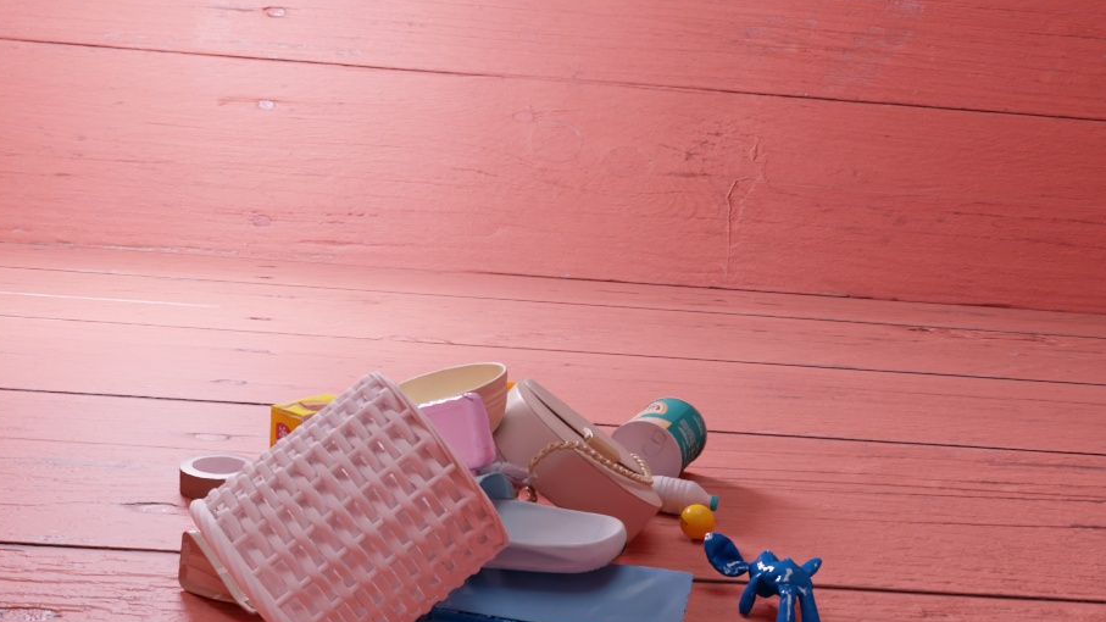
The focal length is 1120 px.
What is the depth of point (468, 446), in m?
1.099
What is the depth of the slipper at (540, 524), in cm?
104.7
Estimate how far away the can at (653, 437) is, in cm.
147.8
